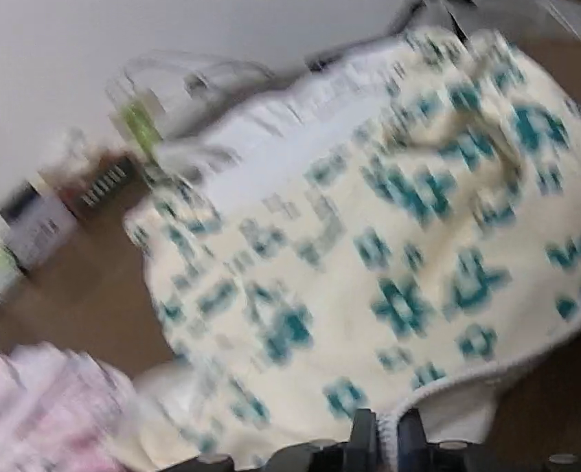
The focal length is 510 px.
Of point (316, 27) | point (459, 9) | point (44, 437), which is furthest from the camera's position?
point (316, 27)

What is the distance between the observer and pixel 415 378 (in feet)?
0.576

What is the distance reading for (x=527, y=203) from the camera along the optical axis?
0.662 feet

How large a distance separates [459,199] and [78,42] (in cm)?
70.9

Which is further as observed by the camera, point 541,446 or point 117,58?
point 117,58

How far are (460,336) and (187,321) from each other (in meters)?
0.172

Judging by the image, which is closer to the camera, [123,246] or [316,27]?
[123,246]

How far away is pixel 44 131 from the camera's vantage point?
28.11 inches

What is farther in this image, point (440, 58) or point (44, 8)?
point (44, 8)

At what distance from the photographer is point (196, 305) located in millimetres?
309

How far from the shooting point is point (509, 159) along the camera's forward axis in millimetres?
222

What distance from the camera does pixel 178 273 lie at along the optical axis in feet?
1.187

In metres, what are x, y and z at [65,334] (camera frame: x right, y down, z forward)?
(-0.207, 0.081, 0.427)

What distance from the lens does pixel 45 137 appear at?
2.349 feet

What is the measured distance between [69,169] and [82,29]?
22.7cm

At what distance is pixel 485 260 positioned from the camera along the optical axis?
0.196 metres

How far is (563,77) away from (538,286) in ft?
0.819

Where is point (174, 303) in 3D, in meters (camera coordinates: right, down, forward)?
(-0.077, 0.042, 0.329)

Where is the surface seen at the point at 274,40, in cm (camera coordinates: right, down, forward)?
(-4.1, -36.6, 91.2)

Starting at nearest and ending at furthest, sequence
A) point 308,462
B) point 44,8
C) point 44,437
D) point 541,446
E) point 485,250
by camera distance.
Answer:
point 308,462
point 541,446
point 485,250
point 44,437
point 44,8

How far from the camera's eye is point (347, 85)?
498 mm

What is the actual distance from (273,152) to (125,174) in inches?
13.92

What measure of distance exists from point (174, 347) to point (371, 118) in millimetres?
223
